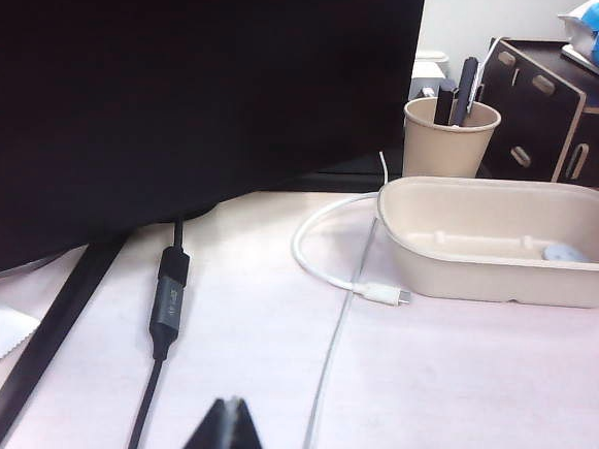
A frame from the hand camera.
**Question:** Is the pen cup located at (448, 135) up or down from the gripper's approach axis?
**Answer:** The gripper should go down.

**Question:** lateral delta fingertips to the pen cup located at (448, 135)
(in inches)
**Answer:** It comes to 5.5 in right.

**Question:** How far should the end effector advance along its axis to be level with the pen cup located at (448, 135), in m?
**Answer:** 0.294 m ahead.

